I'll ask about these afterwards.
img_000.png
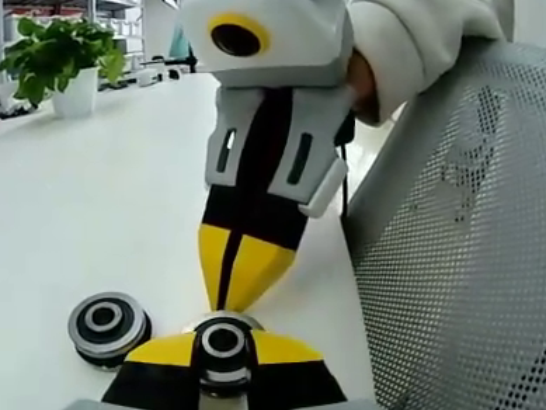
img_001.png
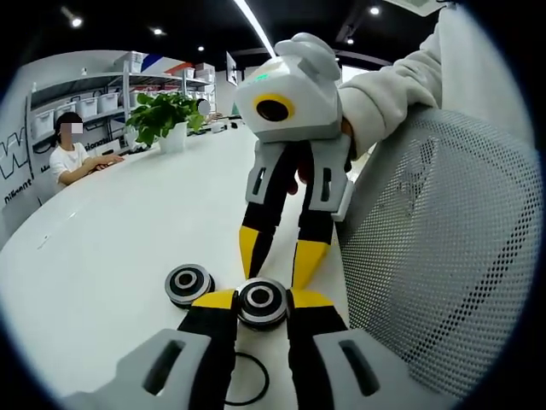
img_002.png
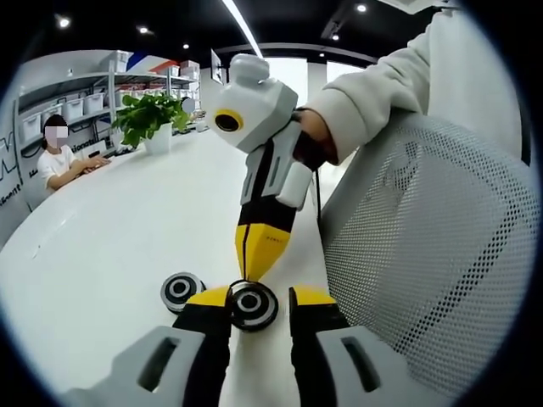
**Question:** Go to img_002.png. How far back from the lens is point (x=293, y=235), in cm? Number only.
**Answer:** 22.8

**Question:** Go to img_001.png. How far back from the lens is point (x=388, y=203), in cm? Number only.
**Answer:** 16.9

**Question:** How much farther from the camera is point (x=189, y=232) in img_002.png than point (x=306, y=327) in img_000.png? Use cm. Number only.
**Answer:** 7.6

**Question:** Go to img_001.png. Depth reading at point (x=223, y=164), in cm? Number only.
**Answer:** 47.0

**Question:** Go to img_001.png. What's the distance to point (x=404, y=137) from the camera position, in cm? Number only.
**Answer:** 16.1

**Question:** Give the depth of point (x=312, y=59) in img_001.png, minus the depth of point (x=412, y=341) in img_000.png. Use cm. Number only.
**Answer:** -5.7

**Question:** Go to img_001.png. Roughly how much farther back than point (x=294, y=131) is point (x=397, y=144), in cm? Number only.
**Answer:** 3.9

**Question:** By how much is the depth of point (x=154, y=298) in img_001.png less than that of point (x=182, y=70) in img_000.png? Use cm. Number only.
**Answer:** 175.8

